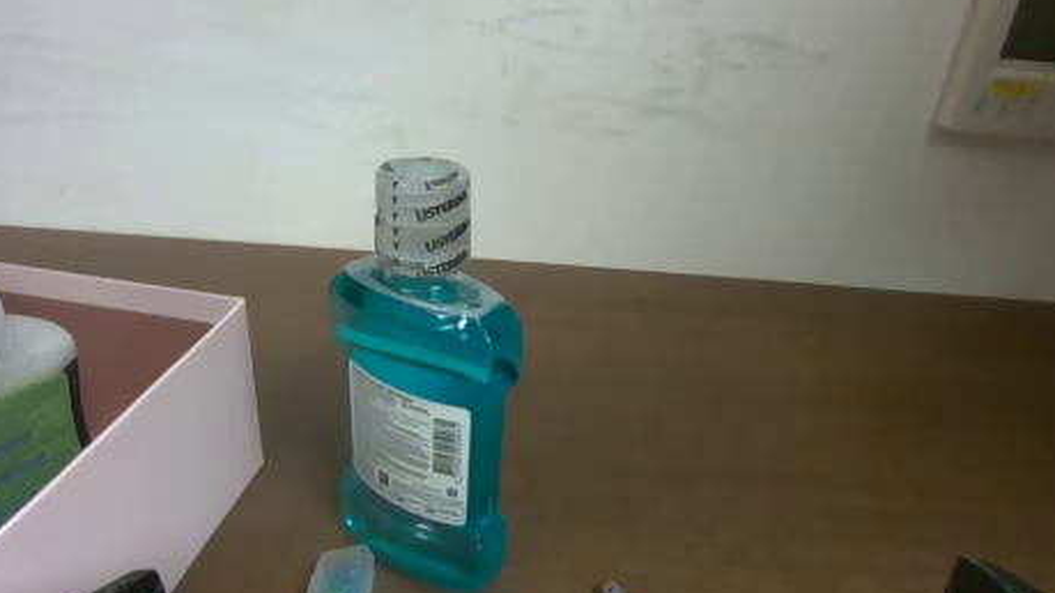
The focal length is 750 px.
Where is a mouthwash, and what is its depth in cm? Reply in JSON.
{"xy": [428, 329], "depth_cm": 25.4}
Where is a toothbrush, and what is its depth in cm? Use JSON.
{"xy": [341, 584], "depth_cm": 30.1}
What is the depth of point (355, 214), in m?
0.61
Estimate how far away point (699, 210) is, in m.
0.61
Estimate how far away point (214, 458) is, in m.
0.32
